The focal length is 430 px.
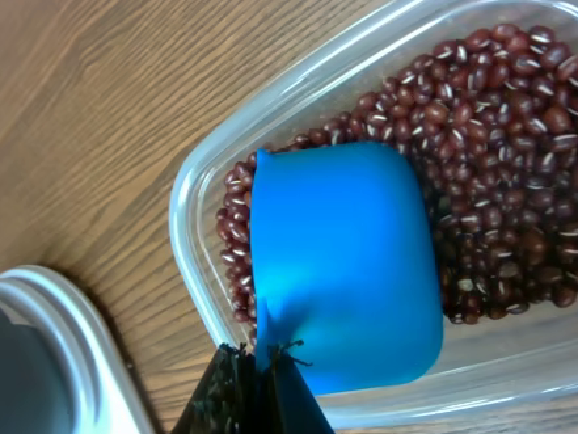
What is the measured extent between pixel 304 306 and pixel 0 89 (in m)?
0.32

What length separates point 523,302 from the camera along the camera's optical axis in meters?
0.14

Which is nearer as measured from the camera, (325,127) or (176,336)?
(325,127)

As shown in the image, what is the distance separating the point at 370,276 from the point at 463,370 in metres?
0.05

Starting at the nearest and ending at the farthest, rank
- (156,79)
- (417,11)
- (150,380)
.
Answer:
(417,11) < (156,79) < (150,380)

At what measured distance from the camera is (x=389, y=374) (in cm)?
11.9

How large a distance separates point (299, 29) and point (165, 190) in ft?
0.39

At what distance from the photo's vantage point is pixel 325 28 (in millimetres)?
195

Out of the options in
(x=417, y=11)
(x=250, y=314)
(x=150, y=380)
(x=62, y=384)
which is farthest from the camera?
(x=150, y=380)

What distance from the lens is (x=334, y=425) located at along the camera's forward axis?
15.1 centimetres

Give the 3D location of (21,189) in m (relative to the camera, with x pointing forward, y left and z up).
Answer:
(0.315, 0.206, 0.021)

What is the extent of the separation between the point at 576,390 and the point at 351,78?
10.7 centimetres

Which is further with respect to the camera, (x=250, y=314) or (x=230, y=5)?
(x=230, y=5)

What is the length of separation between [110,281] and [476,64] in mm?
258

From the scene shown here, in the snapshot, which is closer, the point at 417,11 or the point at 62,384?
the point at 417,11

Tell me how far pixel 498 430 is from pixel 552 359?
0.10 m

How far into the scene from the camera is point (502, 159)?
0.14 m

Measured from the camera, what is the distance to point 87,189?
11.14 inches

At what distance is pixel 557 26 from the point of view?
0.12 m

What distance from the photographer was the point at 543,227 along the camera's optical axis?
0.14 meters

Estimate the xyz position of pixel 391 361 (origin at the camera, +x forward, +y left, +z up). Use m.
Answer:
(0.116, -0.027, -0.039)

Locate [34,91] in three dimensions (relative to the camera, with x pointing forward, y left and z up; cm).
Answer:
(28.7, 17.9, 8.9)

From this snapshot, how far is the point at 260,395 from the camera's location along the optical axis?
0.248ft
